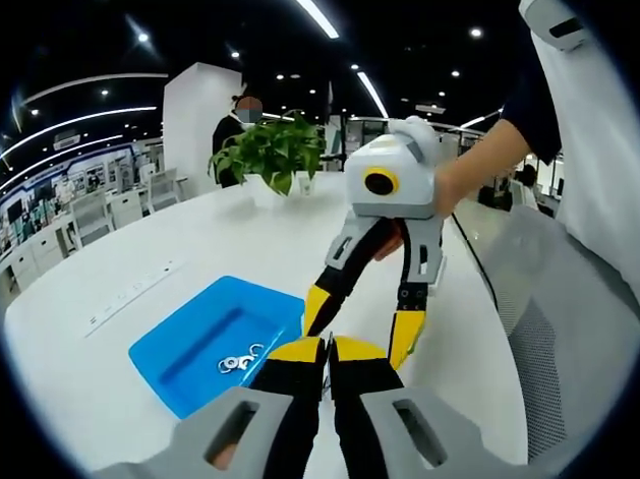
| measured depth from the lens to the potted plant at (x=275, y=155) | 60 centimetres. |
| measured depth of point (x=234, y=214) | 69 centimetres. |
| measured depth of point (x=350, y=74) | 340 centimetres. |
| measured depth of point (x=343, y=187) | 110 centimetres. |
